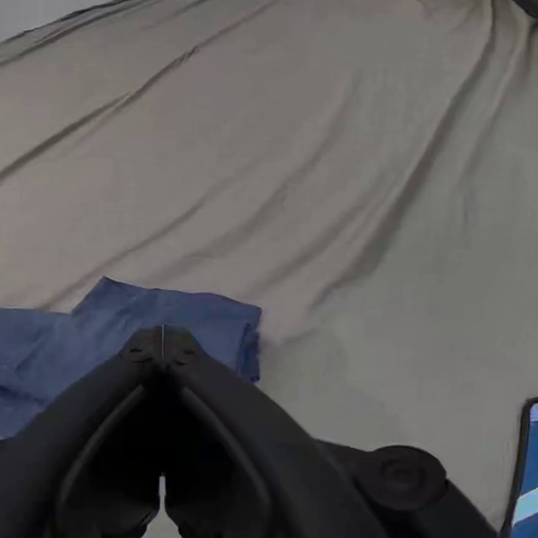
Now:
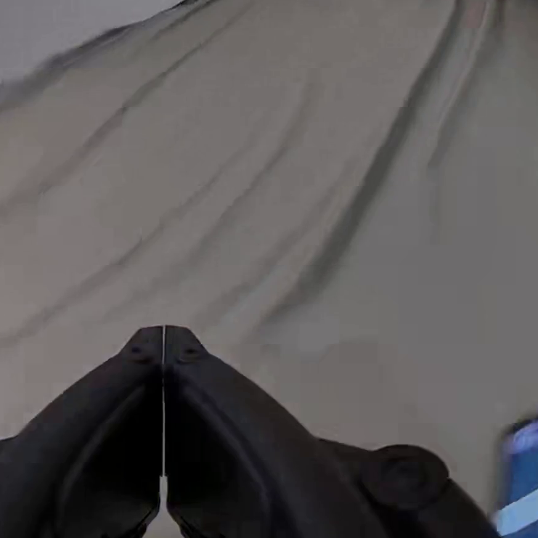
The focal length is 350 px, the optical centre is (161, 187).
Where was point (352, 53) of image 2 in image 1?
[390, 64]
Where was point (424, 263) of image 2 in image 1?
[447, 271]
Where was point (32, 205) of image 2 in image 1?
[55, 163]
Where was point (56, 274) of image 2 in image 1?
[85, 238]
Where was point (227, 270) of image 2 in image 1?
[269, 253]
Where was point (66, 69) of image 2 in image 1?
[89, 28]
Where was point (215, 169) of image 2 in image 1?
[256, 153]
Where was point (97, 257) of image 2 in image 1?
[131, 226]
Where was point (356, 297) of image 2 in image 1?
[388, 293]
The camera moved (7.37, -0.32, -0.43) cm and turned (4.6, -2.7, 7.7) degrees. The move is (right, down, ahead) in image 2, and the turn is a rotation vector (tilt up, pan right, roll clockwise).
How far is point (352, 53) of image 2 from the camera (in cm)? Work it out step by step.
Match in image 1: (390, 64)
Lens distortion: too large to triangulate
Depth ≈ 51.3 cm
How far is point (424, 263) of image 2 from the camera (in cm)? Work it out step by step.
Match in image 1: (447, 271)
Lens distortion: too large to triangulate
Depth ≈ 25.5 cm
